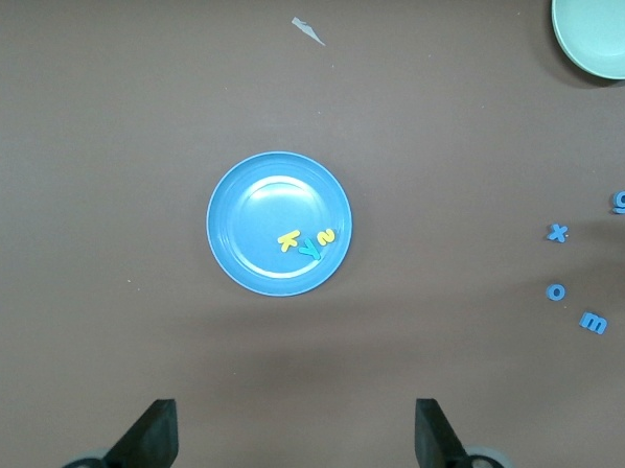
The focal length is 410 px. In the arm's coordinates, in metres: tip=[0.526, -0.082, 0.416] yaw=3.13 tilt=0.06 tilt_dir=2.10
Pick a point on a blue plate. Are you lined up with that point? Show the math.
Blue plate: at (279, 218)
Going straight down, the gripper lands at: (307, 259)
Gap right in the picture ≈ -0.038 m
Gap up in the picture ≈ 0.058 m
Picture right, in the arm's axes = (cos(yaw), sin(yaw)) = (cos(3.13), sin(3.13)) = (-1.000, 0.012)
Picture up, in the arm's axes = (-sin(yaw), cos(yaw)) = (-0.012, -1.000)
Move = gap right * picture right + gap up * picture up = -0.038 * (-1.000, 0.012) + 0.058 * (-0.012, -1.000) = (0.037, -0.058) m
Target = tip + move = (0.526, -0.082) + (0.037, -0.058) = (0.563, -0.140) m
Distance to move = sqrt(0.037^2 + (-0.058)^2) = 0.069 m
Lined up (within 0.02 m)? 0.069 >= 0.02, so no
